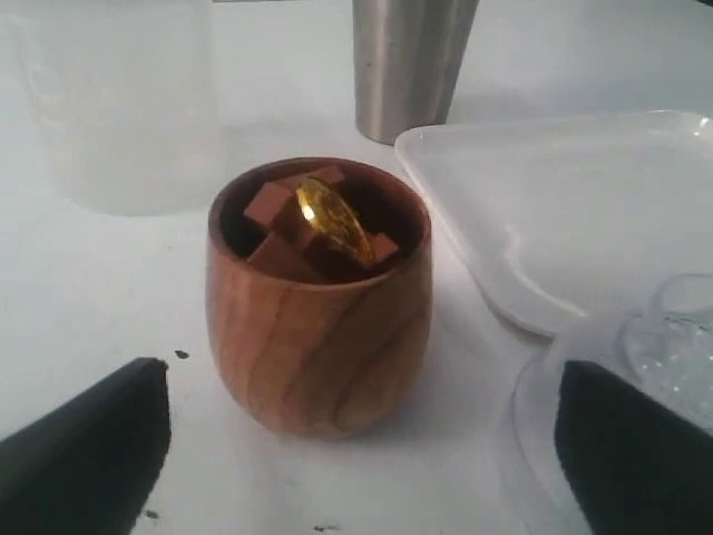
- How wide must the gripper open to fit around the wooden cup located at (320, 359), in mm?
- My estimate is 67 mm.
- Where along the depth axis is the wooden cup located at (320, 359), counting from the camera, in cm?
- 15.0 cm from the camera.
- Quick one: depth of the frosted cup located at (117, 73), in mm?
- The camera is 243 mm from the frosted cup located at (117, 73).
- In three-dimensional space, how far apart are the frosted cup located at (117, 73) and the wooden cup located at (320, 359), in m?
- Just about 0.170 m.
